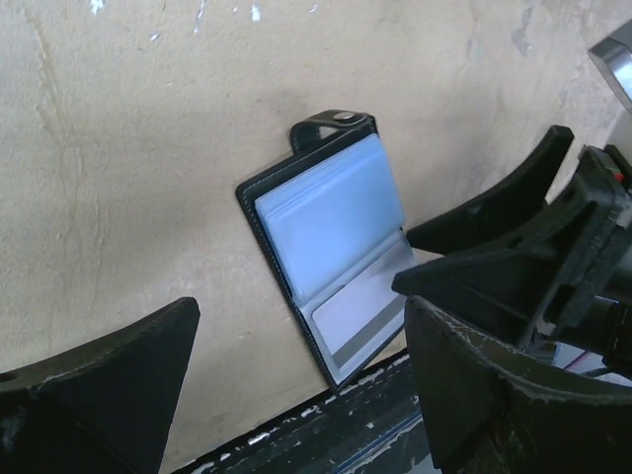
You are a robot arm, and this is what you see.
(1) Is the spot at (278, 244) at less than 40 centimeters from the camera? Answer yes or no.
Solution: Yes.
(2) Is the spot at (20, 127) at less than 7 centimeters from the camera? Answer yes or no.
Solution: No.
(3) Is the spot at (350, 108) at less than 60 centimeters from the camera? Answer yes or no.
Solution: Yes.
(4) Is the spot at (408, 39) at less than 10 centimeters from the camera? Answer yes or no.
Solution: No.
